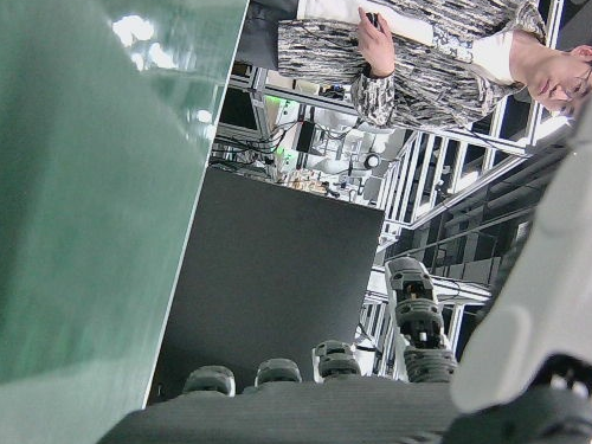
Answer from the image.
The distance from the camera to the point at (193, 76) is 24 centimeters.
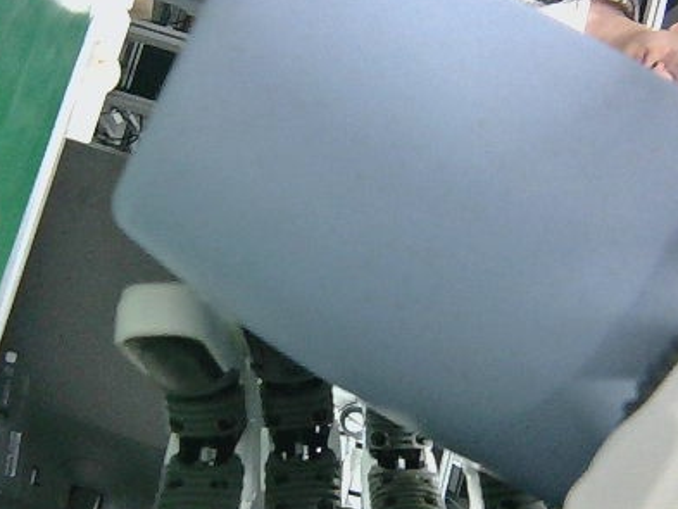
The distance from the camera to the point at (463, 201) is 12 centimeters.
